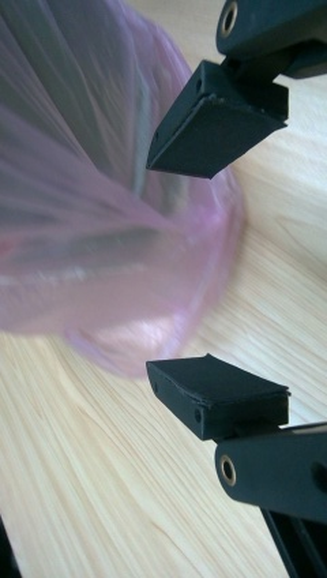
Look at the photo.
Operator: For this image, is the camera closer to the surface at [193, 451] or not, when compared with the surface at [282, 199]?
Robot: No.
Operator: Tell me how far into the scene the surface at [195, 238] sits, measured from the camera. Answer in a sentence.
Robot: The picture puts the surface at [195, 238] at a depth of 19.3 cm.
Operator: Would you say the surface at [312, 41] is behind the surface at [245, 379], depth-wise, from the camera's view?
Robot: No.
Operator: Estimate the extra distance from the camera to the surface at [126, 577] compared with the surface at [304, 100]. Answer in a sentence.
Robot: The camera's distance to the surface at [126, 577] is greater than its distance to the surface at [304, 100] by 7.6 cm.
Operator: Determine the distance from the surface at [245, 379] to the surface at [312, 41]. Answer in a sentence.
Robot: Measured point to point, the surface at [245, 379] and the surface at [312, 41] are 7.9 cm apart.
